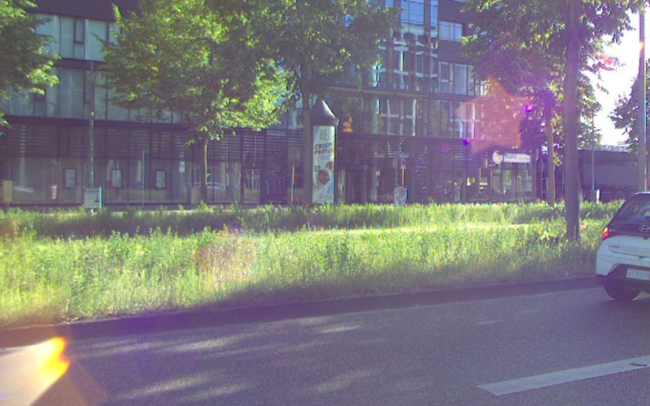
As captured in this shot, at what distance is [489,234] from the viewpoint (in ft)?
33.9

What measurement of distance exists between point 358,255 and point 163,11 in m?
27.2

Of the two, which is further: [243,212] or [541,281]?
[243,212]

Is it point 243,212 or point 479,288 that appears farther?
point 243,212

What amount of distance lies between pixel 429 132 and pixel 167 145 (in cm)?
1975

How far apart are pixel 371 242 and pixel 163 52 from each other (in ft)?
80.4

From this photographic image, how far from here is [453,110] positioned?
192ft

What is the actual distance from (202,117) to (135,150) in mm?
15161

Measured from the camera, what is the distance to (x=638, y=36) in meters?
27.0

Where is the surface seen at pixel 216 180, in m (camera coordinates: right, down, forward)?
(-7.10, -1.48, 45.98)

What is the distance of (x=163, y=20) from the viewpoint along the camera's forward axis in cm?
2991

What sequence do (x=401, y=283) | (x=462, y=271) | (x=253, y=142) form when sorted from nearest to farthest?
(x=401, y=283)
(x=462, y=271)
(x=253, y=142)

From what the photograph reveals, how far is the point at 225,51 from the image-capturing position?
20214 millimetres

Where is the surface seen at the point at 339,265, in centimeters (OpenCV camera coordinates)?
(18, 72, 820)

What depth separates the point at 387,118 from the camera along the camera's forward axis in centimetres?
5672

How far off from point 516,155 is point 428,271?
161 ft

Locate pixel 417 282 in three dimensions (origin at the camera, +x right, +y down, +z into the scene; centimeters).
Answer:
(114, 93, 820)

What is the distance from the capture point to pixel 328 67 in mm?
20468

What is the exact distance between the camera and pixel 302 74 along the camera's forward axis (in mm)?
20605

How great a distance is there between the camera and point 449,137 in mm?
53160

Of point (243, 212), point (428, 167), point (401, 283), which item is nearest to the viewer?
point (401, 283)

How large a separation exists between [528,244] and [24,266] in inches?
252

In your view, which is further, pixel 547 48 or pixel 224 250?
pixel 547 48
